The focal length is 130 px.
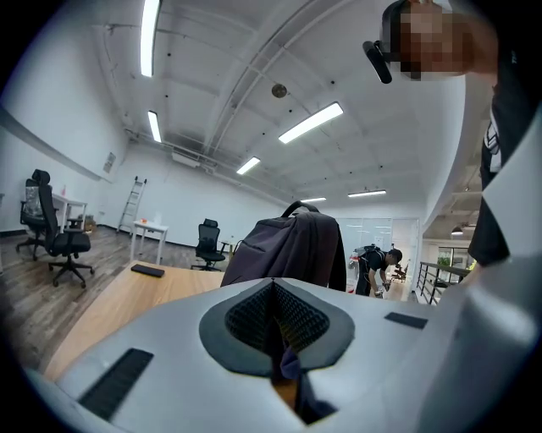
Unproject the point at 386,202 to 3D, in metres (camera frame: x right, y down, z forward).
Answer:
(4.411, -0.537, 3.967)

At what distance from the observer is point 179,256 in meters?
2.91

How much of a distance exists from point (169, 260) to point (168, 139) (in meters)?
3.91

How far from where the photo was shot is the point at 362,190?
470.1 cm

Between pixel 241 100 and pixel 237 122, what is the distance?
90.0 centimetres

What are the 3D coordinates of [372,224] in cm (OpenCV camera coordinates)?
(381.2, 31.0, 416.4)

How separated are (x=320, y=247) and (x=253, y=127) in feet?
12.13

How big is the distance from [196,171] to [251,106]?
10.128 feet

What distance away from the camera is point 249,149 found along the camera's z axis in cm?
395.4

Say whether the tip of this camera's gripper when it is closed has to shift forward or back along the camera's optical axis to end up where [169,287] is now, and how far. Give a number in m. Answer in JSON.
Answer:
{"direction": "forward", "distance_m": 0.332}

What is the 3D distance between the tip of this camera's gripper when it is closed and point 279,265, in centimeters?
10.3

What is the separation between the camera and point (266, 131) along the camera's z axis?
10.094 ft

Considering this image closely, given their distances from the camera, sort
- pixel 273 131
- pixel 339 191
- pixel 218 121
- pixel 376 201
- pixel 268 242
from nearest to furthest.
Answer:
pixel 268 242
pixel 218 121
pixel 273 131
pixel 376 201
pixel 339 191

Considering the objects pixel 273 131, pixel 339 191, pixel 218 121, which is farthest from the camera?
pixel 339 191

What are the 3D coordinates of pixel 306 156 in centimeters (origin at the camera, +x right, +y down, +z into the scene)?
(110.7, -194.0, 387.7)

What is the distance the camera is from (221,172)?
450.6 cm

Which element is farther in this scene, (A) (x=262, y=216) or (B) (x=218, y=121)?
(A) (x=262, y=216)

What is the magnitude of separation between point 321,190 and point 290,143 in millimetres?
3066

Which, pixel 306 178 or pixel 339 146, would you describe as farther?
pixel 306 178

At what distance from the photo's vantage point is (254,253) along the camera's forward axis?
10.23 inches

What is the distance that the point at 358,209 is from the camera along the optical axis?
4.72 metres

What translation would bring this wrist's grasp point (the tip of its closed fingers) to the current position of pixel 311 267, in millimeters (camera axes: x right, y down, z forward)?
(62, 38, 105)

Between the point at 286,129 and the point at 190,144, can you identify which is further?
the point at 190,144

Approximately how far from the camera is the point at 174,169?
3.71 m

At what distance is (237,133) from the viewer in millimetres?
3240

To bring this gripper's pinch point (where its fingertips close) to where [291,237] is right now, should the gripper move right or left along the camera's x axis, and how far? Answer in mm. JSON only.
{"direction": "right", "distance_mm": 27}

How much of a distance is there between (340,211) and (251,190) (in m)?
4.05
